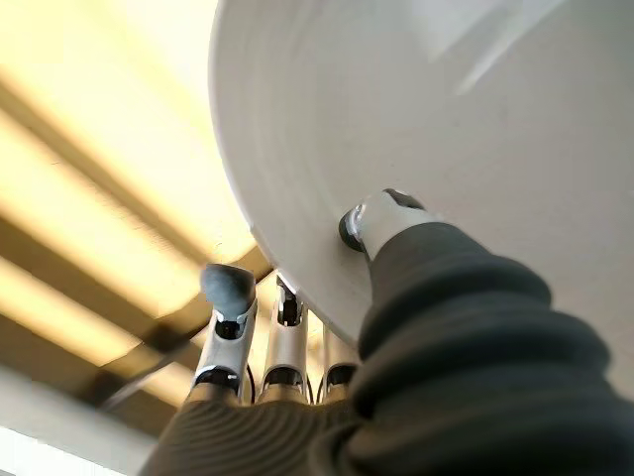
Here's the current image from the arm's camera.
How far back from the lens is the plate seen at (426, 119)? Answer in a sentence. The plate seen at (426, 119) is at a depth of 5.8 in.
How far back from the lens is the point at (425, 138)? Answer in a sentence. The point at (425, 138) is at a depth of 5.8 in.
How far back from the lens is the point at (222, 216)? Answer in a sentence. The point at (222, 216) is at a depth of 17.1 in.
